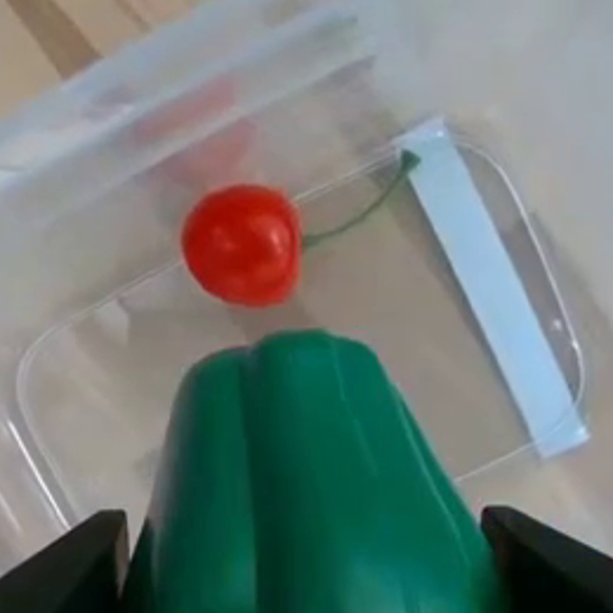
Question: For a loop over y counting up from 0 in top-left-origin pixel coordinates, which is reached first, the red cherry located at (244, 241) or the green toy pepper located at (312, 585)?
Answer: the red cherry

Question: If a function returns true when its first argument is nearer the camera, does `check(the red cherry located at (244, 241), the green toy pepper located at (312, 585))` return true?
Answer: no

